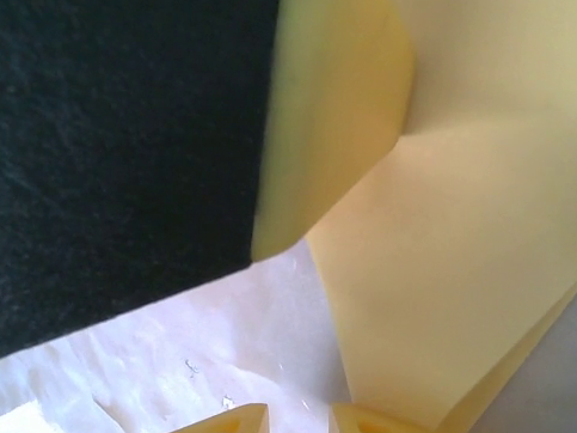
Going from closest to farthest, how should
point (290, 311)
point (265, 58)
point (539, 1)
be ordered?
point (265, 58)
point (539, 1)
point (290, 311)

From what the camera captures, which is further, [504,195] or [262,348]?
[262,348]

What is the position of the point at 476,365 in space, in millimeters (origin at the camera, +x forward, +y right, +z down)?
(77, 32, 25)

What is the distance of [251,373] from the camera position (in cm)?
11.1

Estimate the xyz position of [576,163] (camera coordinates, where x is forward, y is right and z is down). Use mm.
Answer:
(64, 39, -7)

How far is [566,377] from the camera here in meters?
0.068

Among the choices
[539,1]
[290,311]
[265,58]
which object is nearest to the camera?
[265,58]

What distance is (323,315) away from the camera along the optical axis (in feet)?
0.311

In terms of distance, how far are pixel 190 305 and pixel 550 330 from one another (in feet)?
0.274

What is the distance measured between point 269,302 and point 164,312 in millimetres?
40

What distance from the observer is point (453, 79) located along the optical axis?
7.2 centimetres

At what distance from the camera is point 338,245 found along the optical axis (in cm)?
8.9

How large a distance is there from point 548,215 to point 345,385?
2.03 inches

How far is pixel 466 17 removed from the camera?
0.227 ft

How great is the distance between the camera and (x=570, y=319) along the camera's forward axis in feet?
0.220

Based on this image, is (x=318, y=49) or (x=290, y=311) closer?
(x=318, y=49)

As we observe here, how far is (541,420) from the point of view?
2.81 inches

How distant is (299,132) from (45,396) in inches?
7.72

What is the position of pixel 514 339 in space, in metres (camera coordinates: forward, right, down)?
(0.072, 0.036, 0.019)

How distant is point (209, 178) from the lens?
0.041m

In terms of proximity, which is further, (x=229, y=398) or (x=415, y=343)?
(x=229, y=398)

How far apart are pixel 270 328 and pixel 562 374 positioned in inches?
2.29

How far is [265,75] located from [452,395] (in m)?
0.066
